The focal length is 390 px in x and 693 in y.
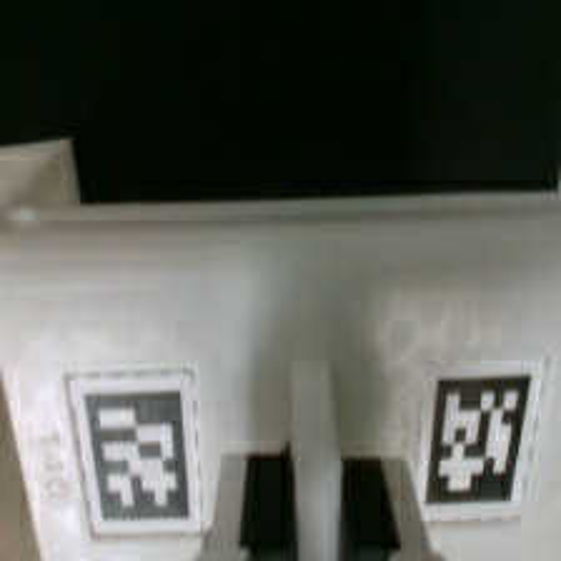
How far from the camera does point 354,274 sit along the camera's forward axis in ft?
0.26

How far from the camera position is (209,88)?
130 millimetres

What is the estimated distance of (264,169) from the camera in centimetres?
13.8

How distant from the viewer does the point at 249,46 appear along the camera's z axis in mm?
129

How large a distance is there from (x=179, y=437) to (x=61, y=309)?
28mm

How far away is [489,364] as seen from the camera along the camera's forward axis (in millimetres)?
84

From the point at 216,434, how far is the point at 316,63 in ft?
0.26

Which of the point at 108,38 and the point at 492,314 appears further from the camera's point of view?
the point at 108,38

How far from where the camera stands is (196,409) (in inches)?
3.34

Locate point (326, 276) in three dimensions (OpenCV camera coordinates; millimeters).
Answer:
(8, 0, 78)

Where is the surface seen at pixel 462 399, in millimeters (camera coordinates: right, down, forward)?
(38, 15, 85)

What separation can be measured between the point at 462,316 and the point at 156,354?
0.06 metres

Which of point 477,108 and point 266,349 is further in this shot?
point 477,108

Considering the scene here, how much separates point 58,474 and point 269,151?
0.08 meters

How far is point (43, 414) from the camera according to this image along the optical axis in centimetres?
8.5

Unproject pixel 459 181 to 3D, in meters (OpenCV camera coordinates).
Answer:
(0.064, -0.019, 0.146)

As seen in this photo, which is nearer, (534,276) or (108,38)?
(534,276)

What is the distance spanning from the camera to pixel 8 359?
0.08m

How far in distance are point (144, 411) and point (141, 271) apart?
1.9cm

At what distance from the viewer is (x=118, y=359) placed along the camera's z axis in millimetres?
82
